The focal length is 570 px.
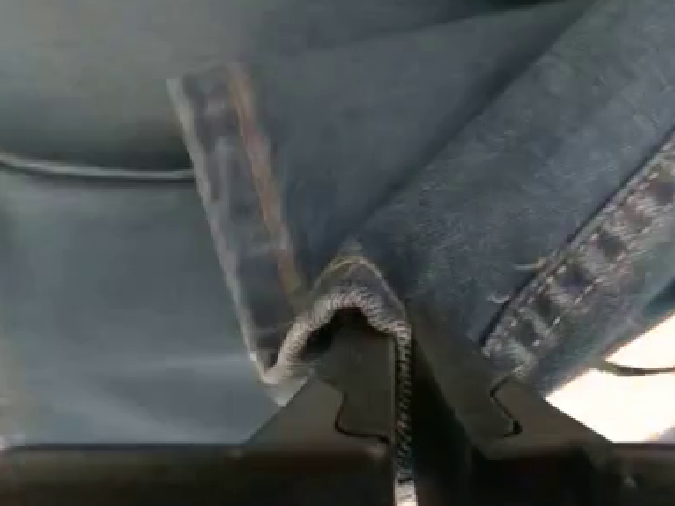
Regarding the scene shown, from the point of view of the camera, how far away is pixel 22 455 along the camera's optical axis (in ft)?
0.116

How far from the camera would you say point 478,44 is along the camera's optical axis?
0.526 ft

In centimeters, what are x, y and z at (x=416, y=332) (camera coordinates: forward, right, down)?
(8.9, 1.2, 1.2)

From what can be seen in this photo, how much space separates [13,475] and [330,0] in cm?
15.0

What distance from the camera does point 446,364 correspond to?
0.257 feet

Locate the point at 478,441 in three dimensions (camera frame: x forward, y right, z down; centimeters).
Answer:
(6.1, 1.5, 2.0)

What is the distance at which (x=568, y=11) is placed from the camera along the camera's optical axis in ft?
0.527

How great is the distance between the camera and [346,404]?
6.6 cm

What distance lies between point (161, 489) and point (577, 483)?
1.24 inches

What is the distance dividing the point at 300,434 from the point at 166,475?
26 millimetres

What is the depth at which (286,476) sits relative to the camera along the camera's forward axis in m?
0.035

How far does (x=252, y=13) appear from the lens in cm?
15.8

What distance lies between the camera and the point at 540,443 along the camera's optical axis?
0.058 meters

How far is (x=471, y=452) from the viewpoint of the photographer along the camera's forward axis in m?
0.062

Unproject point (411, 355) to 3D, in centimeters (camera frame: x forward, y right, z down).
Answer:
(8.9, 1.1, 1.6)
